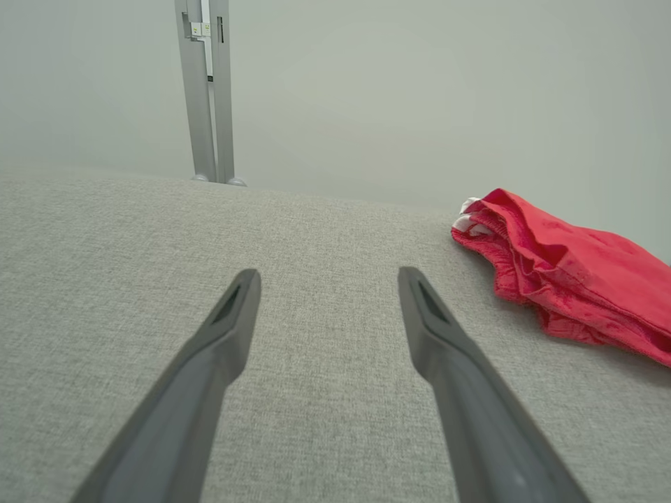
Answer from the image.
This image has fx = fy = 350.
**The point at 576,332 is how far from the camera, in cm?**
20.4 cm

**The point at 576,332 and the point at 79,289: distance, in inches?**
11.3 in

